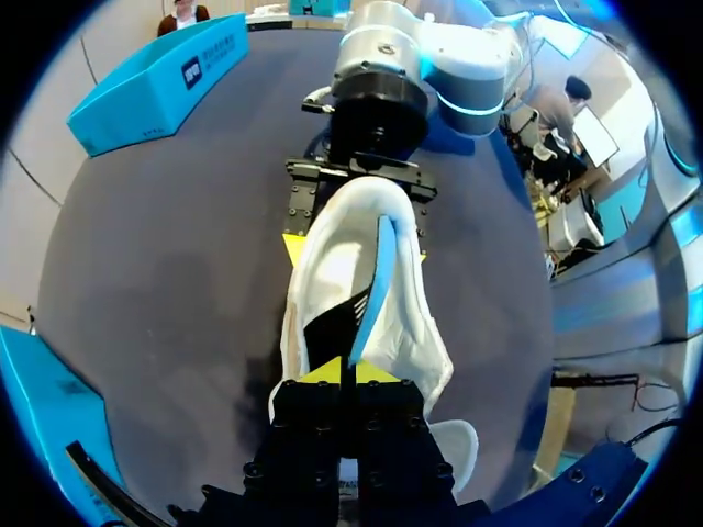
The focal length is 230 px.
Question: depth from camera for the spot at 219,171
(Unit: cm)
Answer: Roughly 24.3 centimeters.

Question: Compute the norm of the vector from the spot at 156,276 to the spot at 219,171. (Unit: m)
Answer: That's roughly 0.149 meters.

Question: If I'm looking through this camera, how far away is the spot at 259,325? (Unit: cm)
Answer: About 20.2 centimeters from the camera.

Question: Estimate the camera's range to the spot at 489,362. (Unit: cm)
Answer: The depth is 22.6 centimeters.

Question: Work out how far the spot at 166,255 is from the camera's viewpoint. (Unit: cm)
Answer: It's roughly 20.2 centimeters from the lens.

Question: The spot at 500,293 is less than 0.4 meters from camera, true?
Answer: Yes

